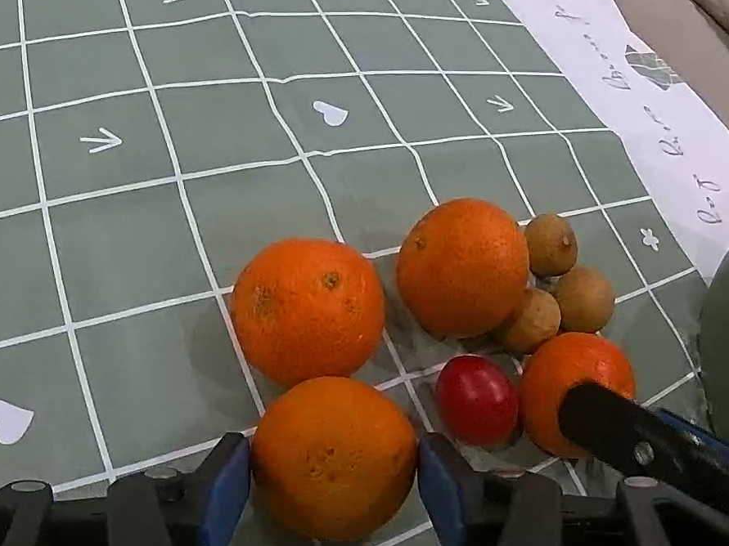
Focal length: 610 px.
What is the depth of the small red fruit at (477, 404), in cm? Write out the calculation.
True size ≈ 2.9 cm
Edges: (477, 356), (477, 445)
Size in pixels = 445 - 356 = 89 px
Distance = focal length · true size / size in pixels = 610 · 2.9 / 89 = 19.9 cm
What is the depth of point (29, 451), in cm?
15.4
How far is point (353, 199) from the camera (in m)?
0.23
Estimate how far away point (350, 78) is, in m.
0.27
